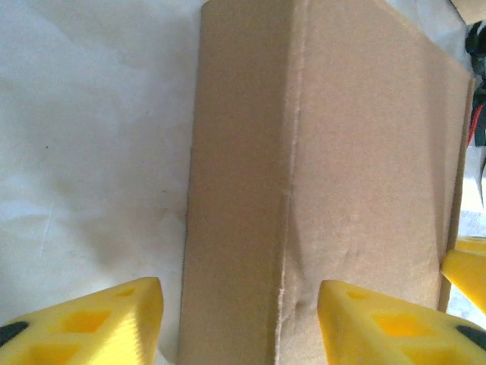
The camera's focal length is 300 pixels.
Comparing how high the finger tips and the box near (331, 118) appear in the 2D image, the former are lower.
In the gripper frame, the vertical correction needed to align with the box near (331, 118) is 4.9 centimetres up.
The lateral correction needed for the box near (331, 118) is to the right.
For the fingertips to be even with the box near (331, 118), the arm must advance 2.5 centimetres.
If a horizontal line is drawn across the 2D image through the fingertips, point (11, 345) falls below it.
